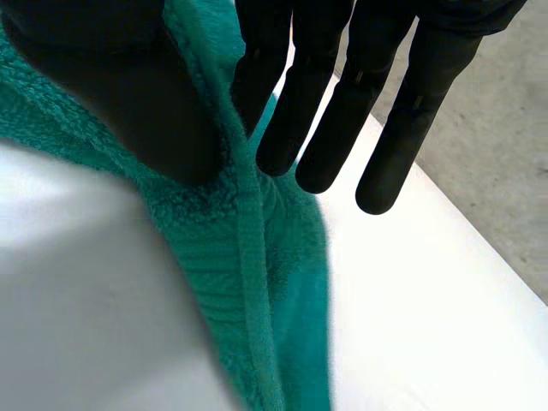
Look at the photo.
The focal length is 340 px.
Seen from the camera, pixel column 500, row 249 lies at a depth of 0.462 m.
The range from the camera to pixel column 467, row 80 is 0.440 m.
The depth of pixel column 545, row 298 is 0.424 m.
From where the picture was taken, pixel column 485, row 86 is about 0.430 m away.
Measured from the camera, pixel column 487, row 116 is 0.437 m away.
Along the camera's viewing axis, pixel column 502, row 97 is 0.423 m out.
